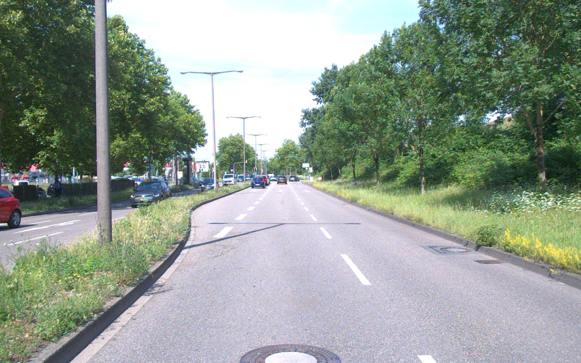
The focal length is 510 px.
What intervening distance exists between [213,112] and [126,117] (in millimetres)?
7735

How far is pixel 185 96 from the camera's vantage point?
228ft

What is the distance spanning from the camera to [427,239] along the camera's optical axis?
13062mm

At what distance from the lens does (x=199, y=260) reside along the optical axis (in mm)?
9388

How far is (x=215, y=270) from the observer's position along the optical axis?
27.8 ft

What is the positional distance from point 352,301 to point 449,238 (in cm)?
759

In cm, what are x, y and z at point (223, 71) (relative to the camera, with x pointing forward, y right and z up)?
(4262, -563, 883)

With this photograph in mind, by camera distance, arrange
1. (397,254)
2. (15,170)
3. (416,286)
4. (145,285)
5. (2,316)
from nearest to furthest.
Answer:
(2,316) → (145,285) → (416,286) → (397,254) → (15,170)

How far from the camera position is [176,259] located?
9.54 meters

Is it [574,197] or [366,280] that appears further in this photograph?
[574,197]

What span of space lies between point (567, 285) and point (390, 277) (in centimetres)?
256

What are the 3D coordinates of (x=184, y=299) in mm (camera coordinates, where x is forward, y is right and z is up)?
(6361, -1329, -1409)

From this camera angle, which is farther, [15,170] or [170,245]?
[15,170]

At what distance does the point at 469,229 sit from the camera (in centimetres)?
1243

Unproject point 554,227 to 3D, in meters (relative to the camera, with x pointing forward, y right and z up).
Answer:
(9.92, 5.19, -0.87)

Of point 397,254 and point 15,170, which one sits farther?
point 15,170

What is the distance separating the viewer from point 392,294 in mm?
6732

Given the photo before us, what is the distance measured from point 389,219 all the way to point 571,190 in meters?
6.76

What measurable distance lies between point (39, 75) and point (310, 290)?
77.7ft

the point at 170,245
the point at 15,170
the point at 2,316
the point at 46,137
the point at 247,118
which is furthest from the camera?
the point at 247,118

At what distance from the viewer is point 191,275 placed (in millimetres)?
8028

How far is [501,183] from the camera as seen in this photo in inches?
930

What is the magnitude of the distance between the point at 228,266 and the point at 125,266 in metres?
2.79
